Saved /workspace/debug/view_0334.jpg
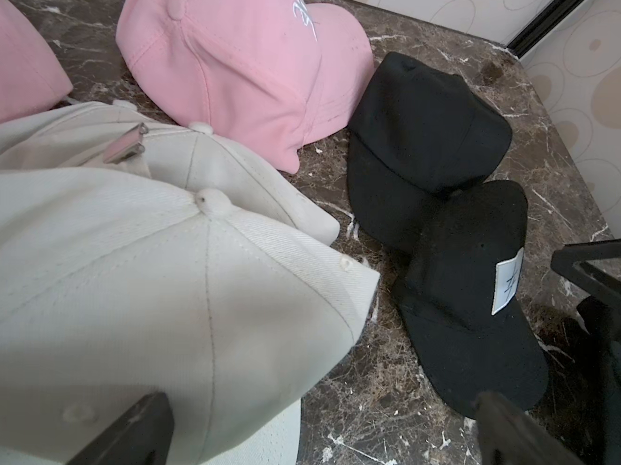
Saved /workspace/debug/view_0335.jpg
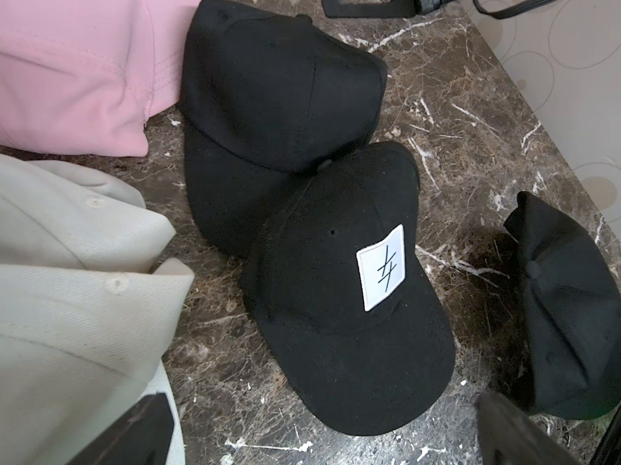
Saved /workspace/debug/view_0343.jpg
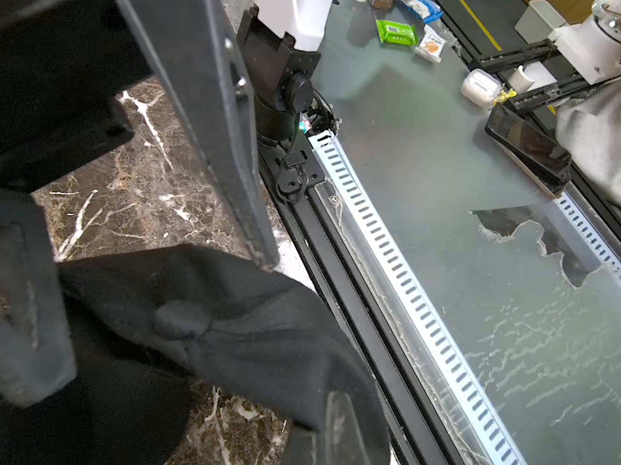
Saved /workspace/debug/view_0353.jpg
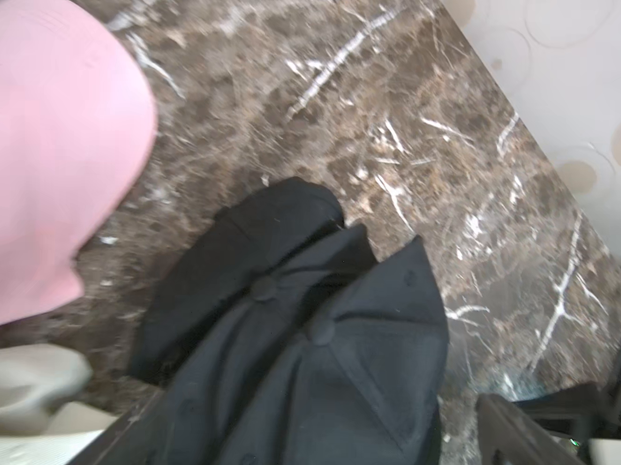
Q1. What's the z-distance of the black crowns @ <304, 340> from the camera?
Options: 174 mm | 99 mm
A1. 174 mm

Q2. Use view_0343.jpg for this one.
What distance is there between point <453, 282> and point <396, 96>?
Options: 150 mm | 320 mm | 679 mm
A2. 320 mm

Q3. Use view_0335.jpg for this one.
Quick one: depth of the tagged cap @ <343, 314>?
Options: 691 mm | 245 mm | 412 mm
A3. 245 mm

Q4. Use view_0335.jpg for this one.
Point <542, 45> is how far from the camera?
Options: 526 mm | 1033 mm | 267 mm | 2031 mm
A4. 526 mm

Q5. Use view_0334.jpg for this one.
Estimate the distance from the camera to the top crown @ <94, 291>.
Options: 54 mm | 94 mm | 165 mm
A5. 94 mm

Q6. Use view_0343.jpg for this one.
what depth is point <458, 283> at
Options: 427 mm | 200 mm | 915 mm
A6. 427 mm

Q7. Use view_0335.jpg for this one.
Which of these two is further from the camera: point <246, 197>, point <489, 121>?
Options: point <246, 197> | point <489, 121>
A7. point <489, 121>

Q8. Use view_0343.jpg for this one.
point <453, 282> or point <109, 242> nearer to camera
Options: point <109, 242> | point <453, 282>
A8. point <109, 242>

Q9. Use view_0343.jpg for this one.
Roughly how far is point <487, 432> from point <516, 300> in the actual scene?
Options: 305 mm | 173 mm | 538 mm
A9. 173 mm

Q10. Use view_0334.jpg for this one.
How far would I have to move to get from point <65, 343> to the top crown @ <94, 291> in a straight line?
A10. 14 mm

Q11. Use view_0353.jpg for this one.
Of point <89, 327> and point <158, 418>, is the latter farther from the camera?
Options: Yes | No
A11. No

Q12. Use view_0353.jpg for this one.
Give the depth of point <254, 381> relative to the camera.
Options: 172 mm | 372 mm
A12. 172 mm

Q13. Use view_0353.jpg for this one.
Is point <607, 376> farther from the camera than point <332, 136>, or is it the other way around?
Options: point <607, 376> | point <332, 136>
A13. point <607, 376>

